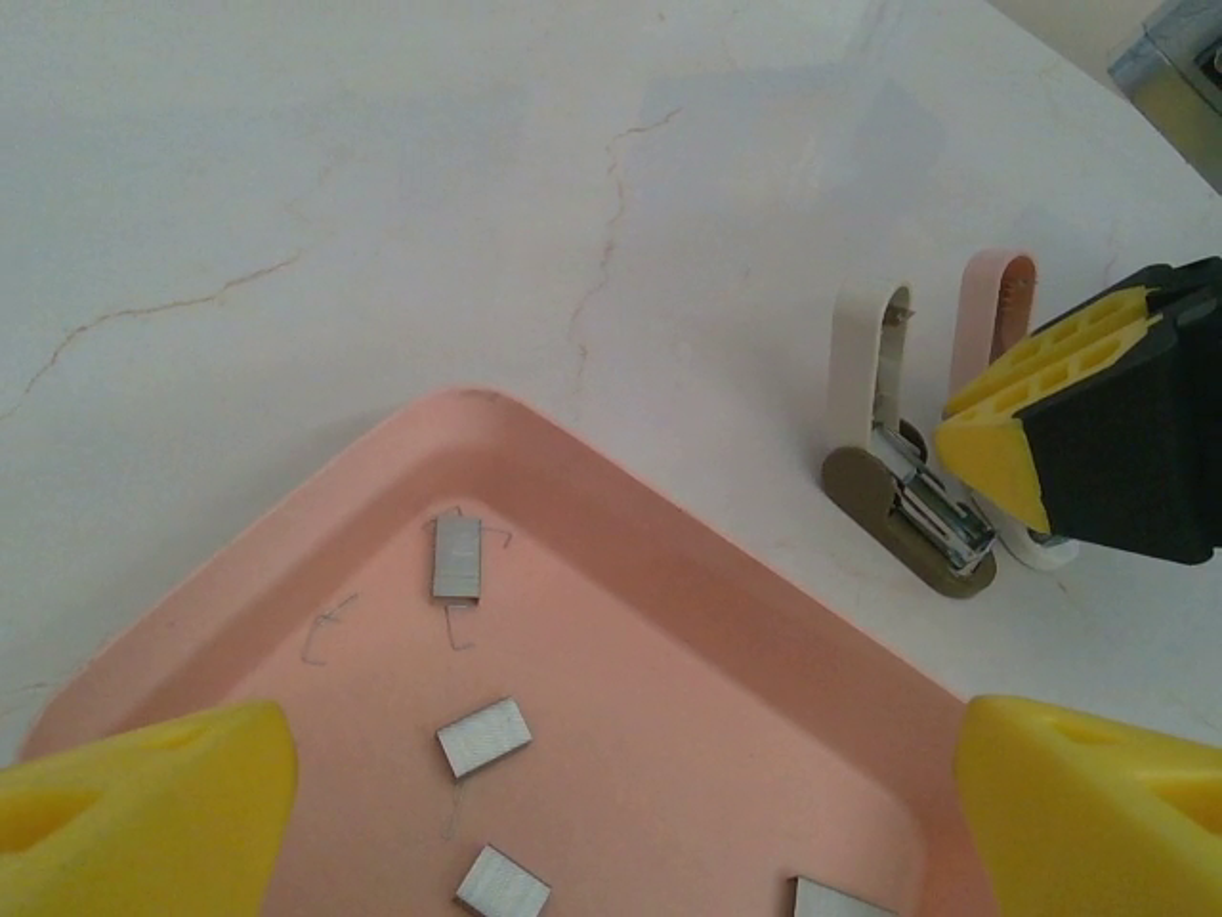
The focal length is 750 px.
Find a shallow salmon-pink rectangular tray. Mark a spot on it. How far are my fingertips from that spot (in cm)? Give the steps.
Where the fingertips would meet: pixel (624, 736), depth ≈ 9.4 cm
Shallow salmon-pink rectangular tray: pixel (732, 744), depth ≈ 19.9 cm
Ahead = object depth − fingertip depth = 19.9 − 9.4 = 10.5 cm
Right of the fingertips ≈ 3.0 cm
Down from the fingertips ≈ 4.1 cm
Distance = √(ahead² + right² + down²) = √(10.5² + 3.0² + 4.1²) = 11.7 cm
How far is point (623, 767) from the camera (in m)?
0.189
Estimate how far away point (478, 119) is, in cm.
34.5
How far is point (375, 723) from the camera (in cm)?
18.0
